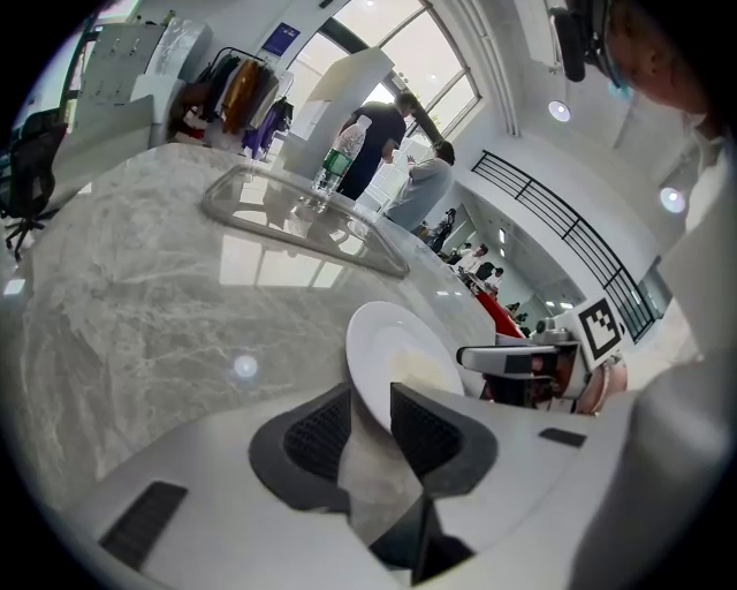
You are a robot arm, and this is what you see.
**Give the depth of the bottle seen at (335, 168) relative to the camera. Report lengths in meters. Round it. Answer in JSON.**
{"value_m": 0.37}

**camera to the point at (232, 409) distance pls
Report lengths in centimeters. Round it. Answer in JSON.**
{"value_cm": 7}

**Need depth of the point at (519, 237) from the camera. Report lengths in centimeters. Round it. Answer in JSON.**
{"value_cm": 374}

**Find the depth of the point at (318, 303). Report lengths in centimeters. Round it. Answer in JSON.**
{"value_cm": 16}

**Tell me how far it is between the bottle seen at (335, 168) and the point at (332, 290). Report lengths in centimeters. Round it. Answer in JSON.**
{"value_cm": 37}

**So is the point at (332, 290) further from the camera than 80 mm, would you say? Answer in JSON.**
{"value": true}

